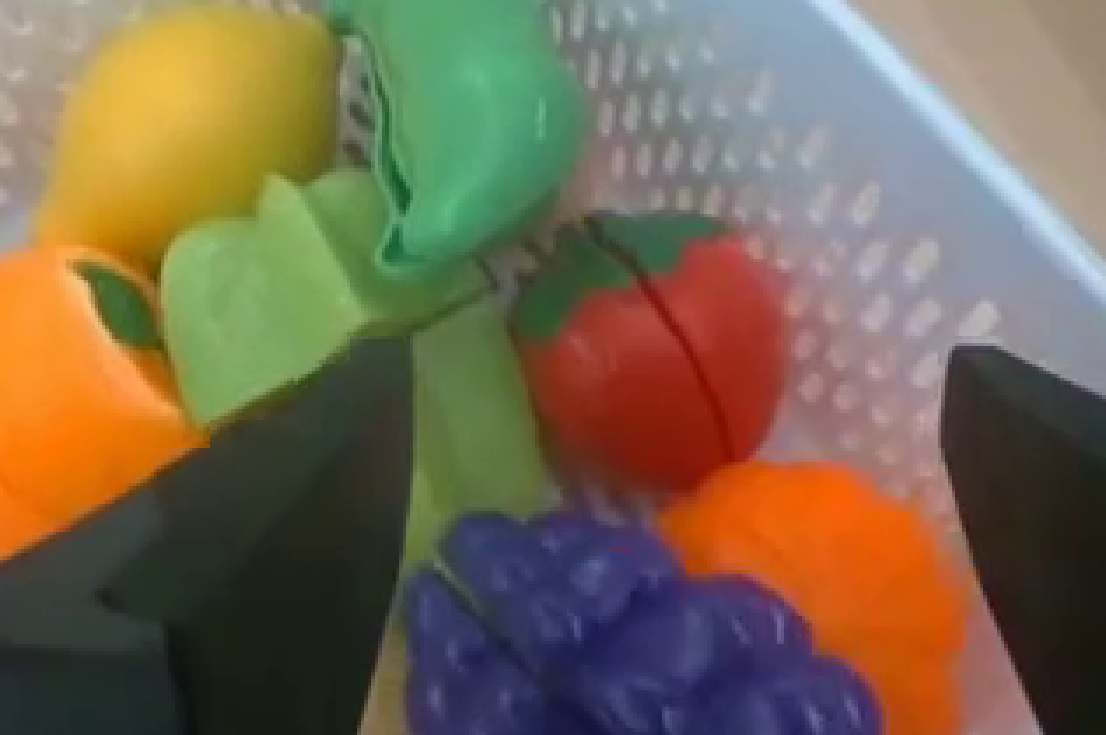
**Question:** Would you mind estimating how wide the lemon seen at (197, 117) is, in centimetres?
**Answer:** 4cm

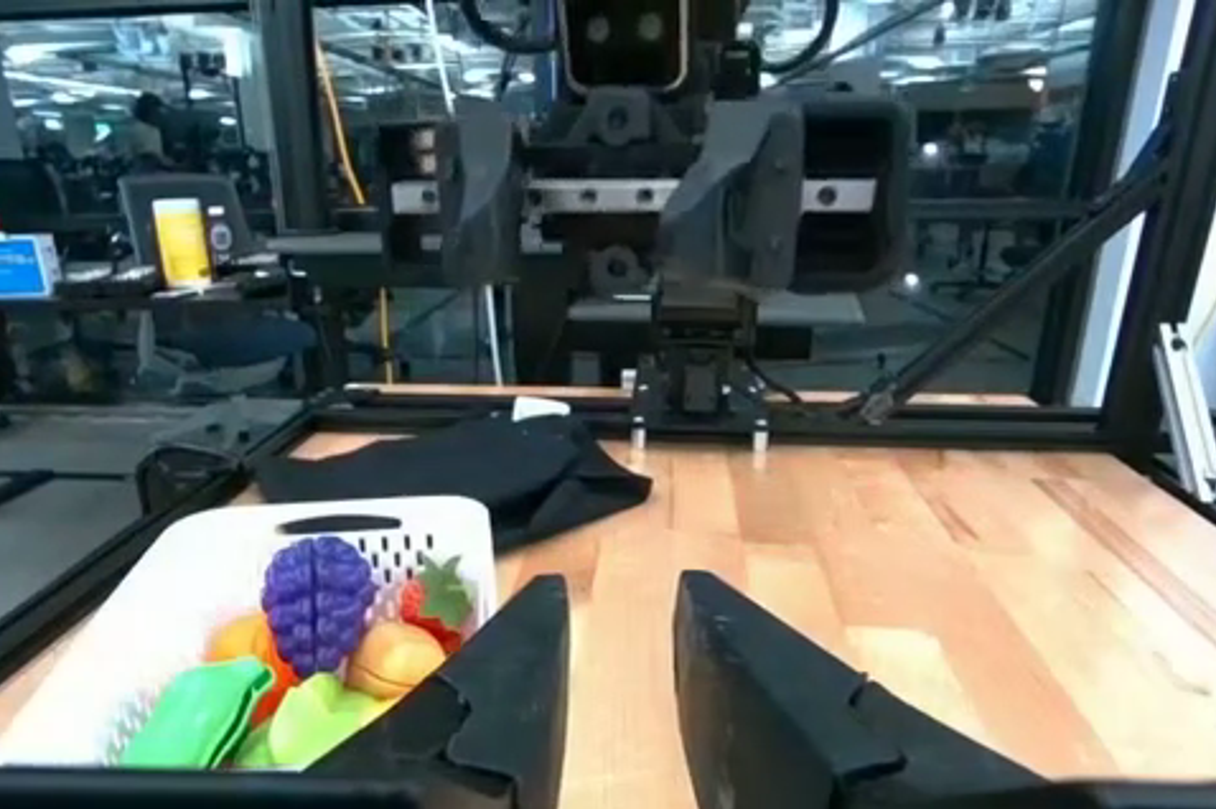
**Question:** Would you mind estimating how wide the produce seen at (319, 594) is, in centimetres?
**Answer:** 5cm

